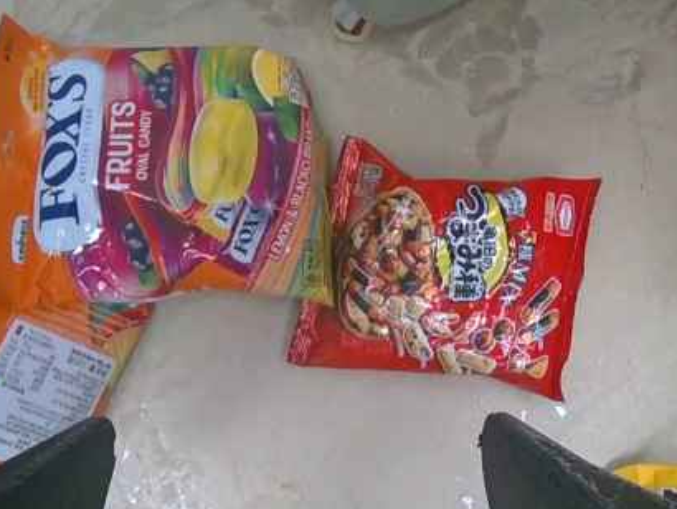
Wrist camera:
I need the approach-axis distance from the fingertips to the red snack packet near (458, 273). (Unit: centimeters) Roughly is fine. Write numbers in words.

Fourteen centimetres

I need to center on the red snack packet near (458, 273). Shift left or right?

Right

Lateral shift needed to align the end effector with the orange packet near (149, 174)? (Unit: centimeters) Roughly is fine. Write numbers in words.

Left by seven centimetres

